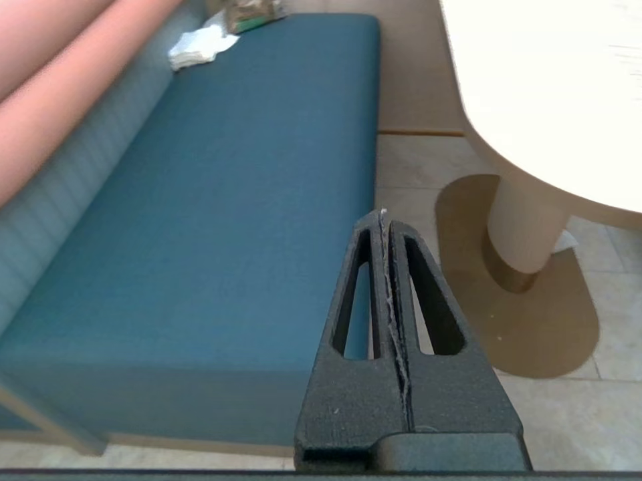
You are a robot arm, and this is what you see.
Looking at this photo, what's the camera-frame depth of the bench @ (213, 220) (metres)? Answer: 0.746 m
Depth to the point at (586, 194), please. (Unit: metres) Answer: 0.323 m
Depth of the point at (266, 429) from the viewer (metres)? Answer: 0.753 m
